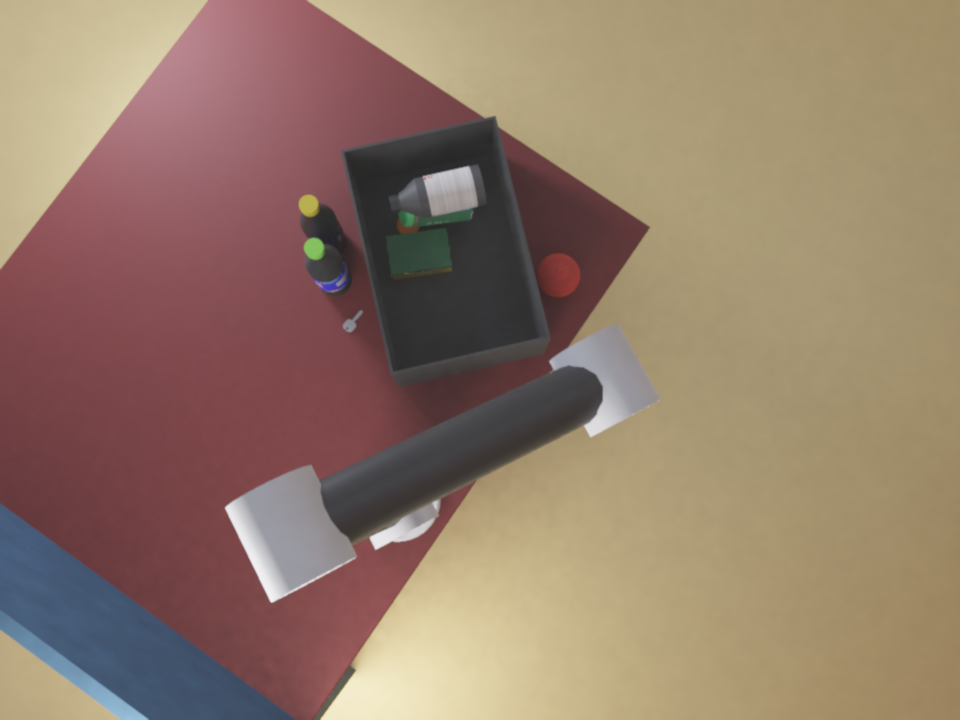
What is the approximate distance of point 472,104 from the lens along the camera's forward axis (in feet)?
8.127

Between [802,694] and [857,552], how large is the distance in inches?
13.62

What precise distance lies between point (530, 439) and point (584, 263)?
1.961ft

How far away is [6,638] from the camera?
7.547 ft

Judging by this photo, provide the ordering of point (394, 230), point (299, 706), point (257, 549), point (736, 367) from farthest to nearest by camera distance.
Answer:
1. point (736, 367)
2. point (394, 230)
3. point (299, 706)
4. point (257, 549)

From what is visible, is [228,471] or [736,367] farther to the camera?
[736,367]

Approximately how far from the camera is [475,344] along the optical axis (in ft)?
5.811

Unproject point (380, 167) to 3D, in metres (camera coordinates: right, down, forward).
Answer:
(-0.173, -0.335, 1.756)

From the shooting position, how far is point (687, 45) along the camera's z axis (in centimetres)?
249.8

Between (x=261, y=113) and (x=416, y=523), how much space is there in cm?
82.4

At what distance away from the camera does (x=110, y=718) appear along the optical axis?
2276mm

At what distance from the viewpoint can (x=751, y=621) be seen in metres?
2.305

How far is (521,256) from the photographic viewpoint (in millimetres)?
1722

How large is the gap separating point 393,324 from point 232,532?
45.2 centimetres

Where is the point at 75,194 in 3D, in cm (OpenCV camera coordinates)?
(-72.7, -29.7, 181.2)

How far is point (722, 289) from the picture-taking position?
241.2 cm

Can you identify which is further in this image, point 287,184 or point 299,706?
point 287,184

